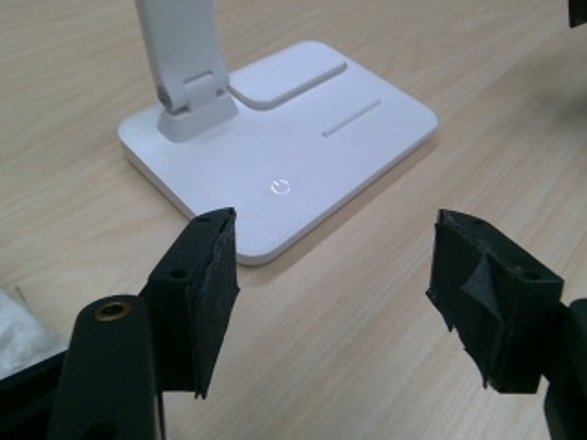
Operator: Estimate the distance from the camera to the hinge. Roughly is fine.
Robot: 210 mm
Operator: Note to self: check how much farther the spot at [336, 131] is from the camera than the spot at [387, 318]. Roughly is fine.
Robot: 60 mm
Operator: I need the actual distance from the spot at [395, 19] to the spot at [452, 422], not the on-screen one. Roughly is fine.
Robot: 350 mm
